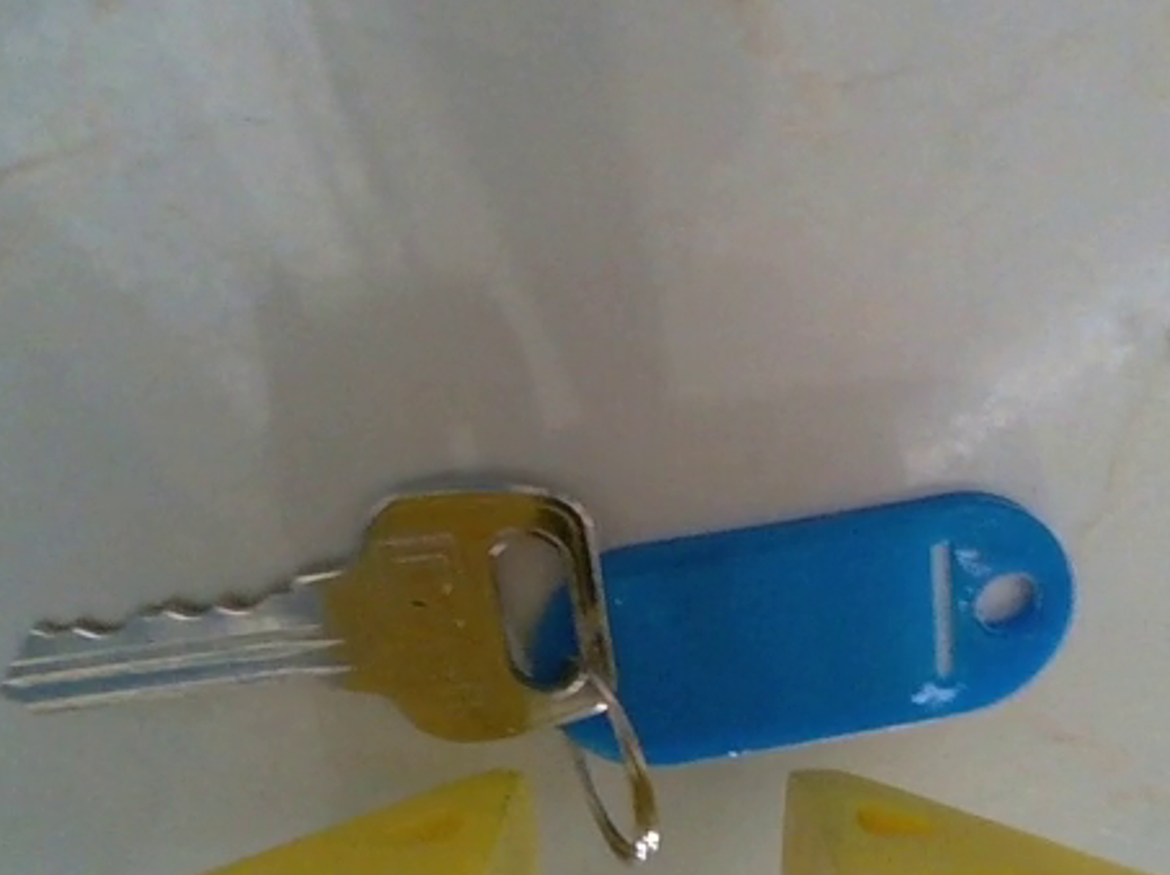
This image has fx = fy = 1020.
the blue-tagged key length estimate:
1.6 in.
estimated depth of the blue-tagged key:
3.5 in.
